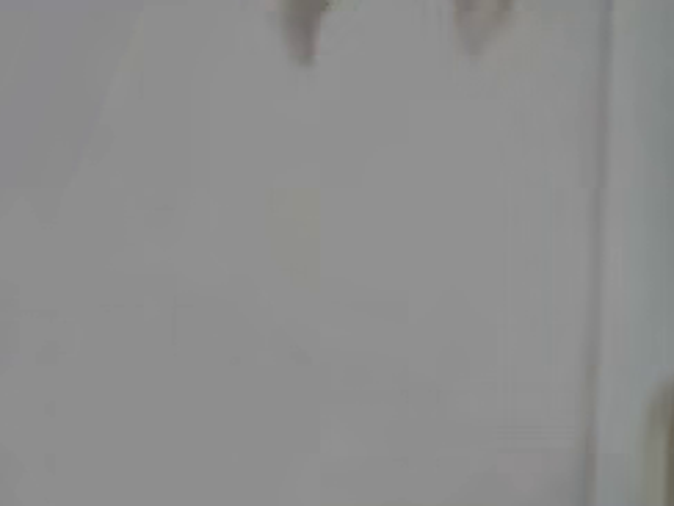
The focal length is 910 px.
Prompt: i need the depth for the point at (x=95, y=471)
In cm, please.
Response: 60.7 cm

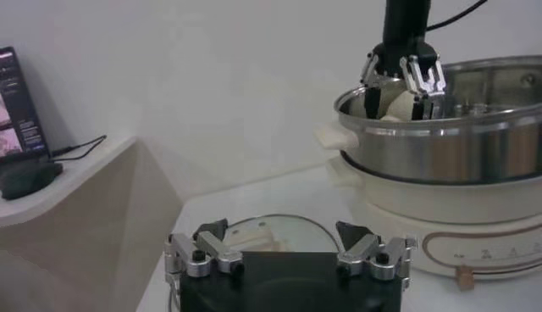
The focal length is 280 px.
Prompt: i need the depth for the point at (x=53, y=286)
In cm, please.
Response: 83.3 cm

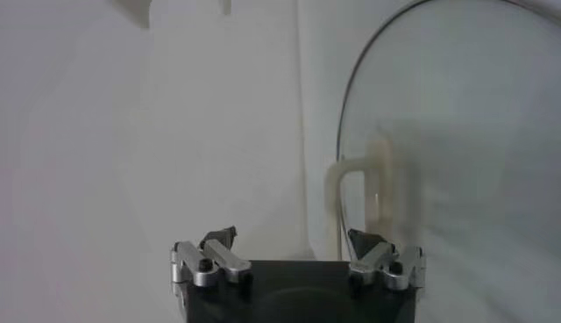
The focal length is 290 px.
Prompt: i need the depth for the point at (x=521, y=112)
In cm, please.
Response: 12.5 cm

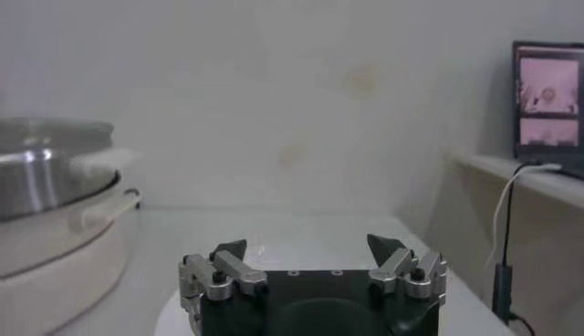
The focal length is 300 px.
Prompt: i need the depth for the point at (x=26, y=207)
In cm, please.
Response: 29.7 cm

